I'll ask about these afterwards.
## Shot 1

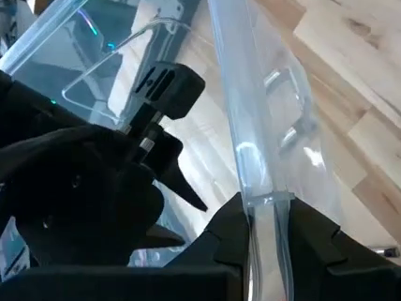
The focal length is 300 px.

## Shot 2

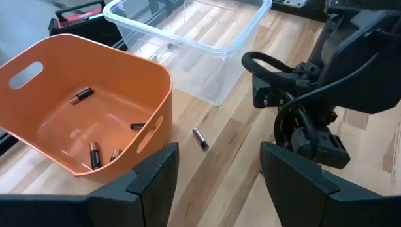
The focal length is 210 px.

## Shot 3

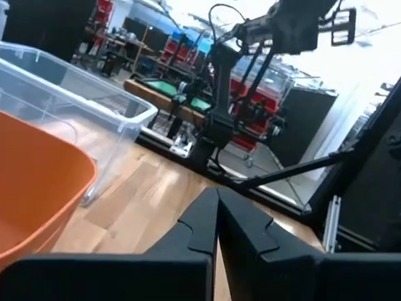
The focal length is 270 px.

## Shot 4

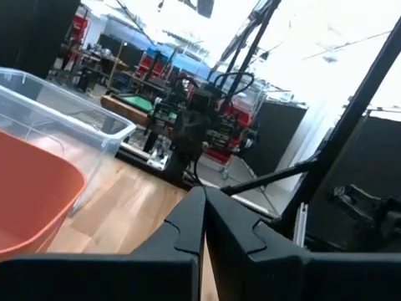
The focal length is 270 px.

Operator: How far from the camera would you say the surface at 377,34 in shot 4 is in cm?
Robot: It's roughly 436.3 cm from the lens.
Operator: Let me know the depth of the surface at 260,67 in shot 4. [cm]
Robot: 510.2 cm.
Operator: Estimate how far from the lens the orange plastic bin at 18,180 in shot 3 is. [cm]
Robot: Somewhere near 27.9 cm.
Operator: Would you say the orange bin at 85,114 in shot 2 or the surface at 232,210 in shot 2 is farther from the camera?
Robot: My answer is the orange bin at 85,114 in shot 2.
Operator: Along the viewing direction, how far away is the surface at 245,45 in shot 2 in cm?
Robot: Estimated at 36.1 cm.
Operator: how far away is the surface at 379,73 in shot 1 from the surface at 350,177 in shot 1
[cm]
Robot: I get 12.0 cm.
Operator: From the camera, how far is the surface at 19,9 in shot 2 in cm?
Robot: The surface at 19,9 in shot 2 sits about 251.2 cm away.
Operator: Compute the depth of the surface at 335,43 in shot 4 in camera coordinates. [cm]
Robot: The surface at 335,43 in shot 4 sits about 470.0 cm away.
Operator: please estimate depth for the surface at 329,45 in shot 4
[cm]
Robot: Maybe 472.5 cm.
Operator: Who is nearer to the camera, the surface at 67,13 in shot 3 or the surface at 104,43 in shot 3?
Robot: The nearer one is the surface at 67,13 in shot 3.
